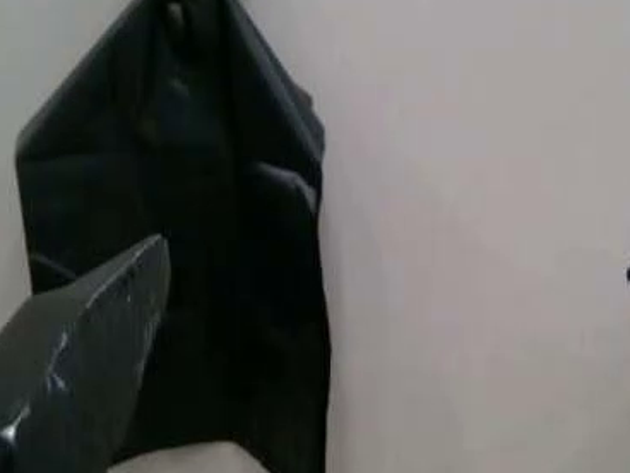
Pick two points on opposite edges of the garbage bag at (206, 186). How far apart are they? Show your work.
Actual size ≈ 25.3 cm
Edge pixels: (20, 193), (320, 183)
Size in pixels = √((320 - 20)² + (193 - 183)²) = 300 px
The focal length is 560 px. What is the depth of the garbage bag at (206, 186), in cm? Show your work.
Distance from the camera = focal length × actual size / size in pixels = 560 × 25.3 / 300 = 47.2 cm
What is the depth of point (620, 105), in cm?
50.7
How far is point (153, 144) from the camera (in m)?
0.506
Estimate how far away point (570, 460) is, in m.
0.580
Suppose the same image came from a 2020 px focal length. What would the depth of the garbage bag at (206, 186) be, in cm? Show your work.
Distance from the camera = focal length × actual size / size in pixels = 2020 × 25.3 / 300 = 170.4 cm
